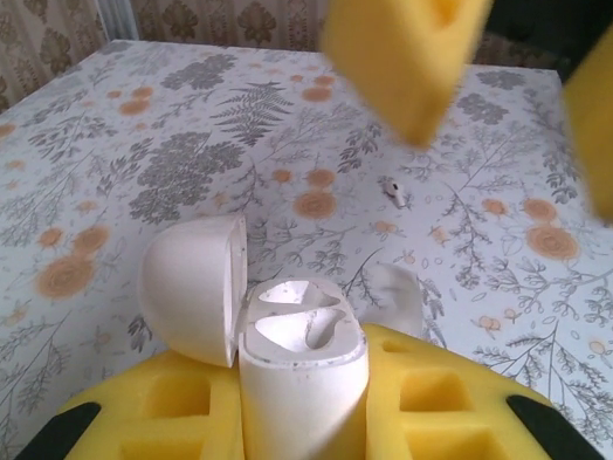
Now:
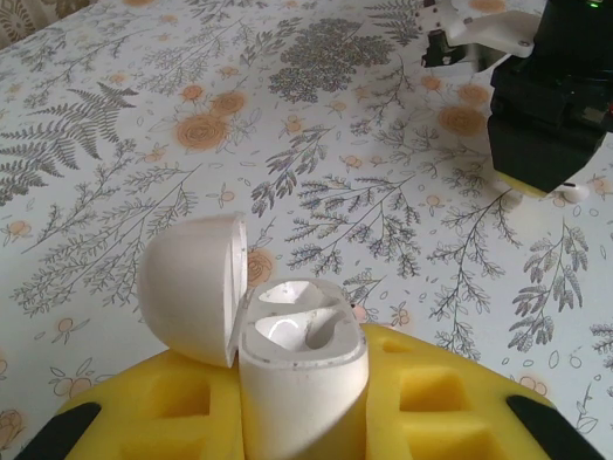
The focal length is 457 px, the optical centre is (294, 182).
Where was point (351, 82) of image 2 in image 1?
[209, 191]
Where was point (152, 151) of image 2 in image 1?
[13, 311]
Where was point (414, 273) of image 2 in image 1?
hidden
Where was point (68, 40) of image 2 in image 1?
out of view
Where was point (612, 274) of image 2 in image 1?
[464, 312]
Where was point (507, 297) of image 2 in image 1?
hidden
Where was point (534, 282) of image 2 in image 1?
hidden
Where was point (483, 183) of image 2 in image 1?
[344, 258]
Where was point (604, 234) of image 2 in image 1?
[450, 278]
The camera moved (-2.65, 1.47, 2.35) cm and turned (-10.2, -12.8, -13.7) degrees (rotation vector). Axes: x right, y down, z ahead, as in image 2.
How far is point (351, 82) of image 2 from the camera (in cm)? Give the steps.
Match in image 1: (209, 191)
Lens distortion: small
With the camera's turn undone = (209, 191) rotated by (10.2, 12.8, 13.7) degrees = (321, 102)
Shift in x = 321 - 351 = -30 px
Pixels from centre = 321 - 294 = 27 px
Depth = (focal length · move right - pixels from centre · move ahead) / shift = (457 · (-2.65) - 27 · 2.35) / (-30) = (-1211.05 - 63.45) / (-30) = -1274.5 / (-30) = 42.5 cm
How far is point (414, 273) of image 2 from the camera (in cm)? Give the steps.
Match in image 1: hidden, so can't triangulate
Depth by eye ≈ 28.8 cm
